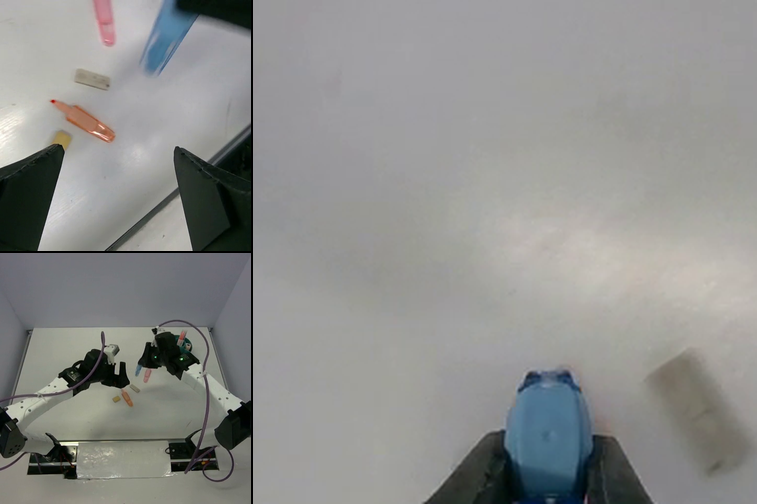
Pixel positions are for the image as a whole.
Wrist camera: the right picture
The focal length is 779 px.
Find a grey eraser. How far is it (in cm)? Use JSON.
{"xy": [698, 410], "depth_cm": 34.8}
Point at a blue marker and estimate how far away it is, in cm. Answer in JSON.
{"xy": [548, 439], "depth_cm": 13.4}
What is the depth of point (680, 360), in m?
0.35
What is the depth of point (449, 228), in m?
0.41
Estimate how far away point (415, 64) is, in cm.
41.2
